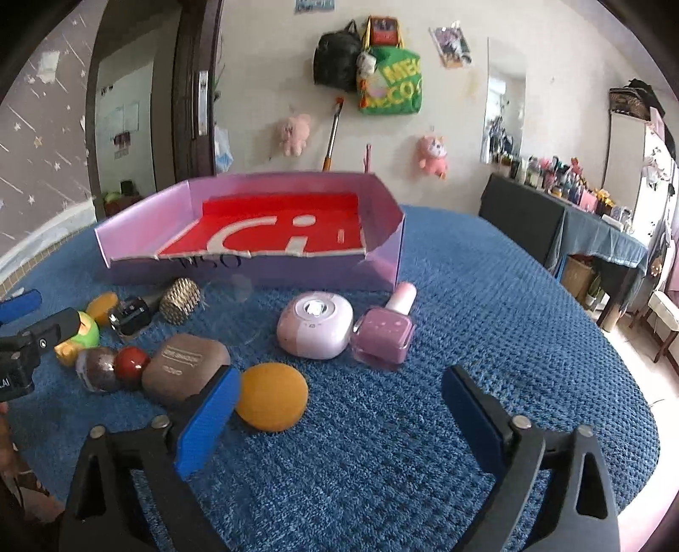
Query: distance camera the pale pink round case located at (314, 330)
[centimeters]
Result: Roughly 15 cm
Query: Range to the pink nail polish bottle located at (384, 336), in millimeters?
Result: Roughly 151 mm
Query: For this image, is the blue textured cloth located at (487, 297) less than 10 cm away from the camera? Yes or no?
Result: No
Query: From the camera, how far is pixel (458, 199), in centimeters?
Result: Roughly 140 cm
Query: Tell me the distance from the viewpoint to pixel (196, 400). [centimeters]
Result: Roughly 7 cm
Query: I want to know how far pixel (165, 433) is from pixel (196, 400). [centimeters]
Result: Roughly 2 cm
